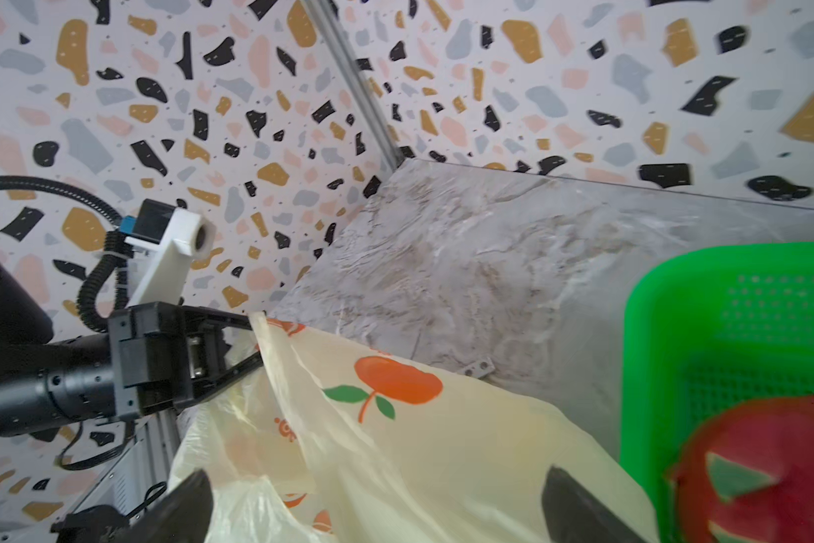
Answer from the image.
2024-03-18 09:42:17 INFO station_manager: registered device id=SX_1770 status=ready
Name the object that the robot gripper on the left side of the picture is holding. It is a cream-coloured plastic bag printed with orange fruit and green leaves.
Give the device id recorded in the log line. The device id is SX_1770.
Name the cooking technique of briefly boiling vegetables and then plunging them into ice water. Blanching
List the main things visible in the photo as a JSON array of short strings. ["robot arm with gripper", "cream plastic bag with orange fruit print", "green plastic basket", "red object with green patches", "grey marbled tabletop", "terrazzo-patterned wall panels", "black coiled cable"]
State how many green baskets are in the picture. One green basket
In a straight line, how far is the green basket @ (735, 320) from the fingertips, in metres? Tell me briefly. Close to 0.352 metres.
